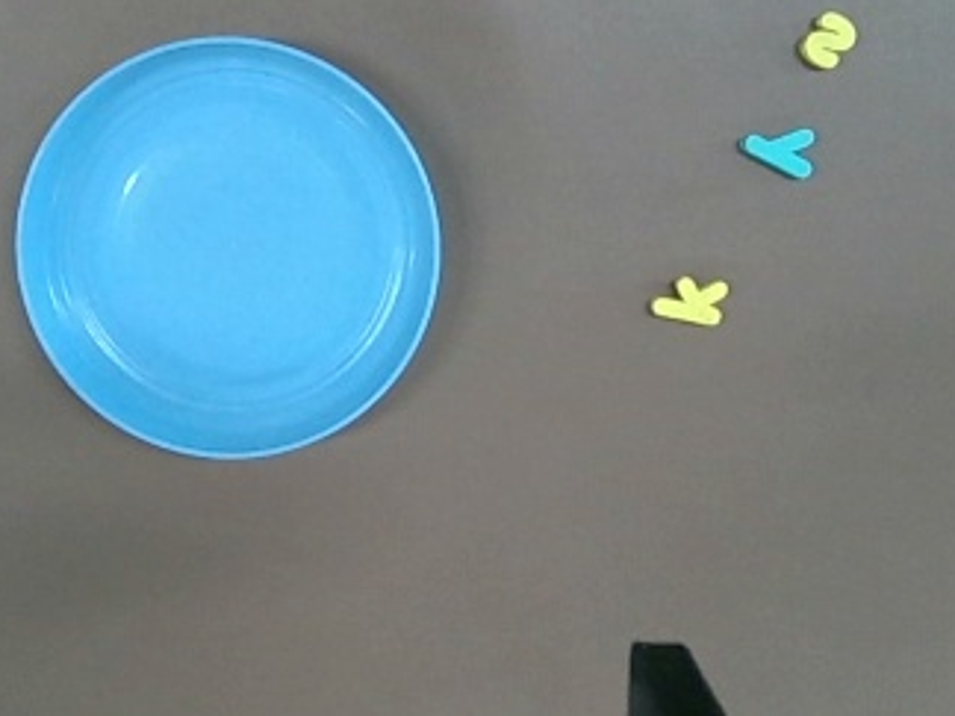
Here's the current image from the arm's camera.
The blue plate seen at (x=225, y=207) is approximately 19.6 centimeters in width.
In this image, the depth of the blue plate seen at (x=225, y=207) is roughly 55.0 centimeters.
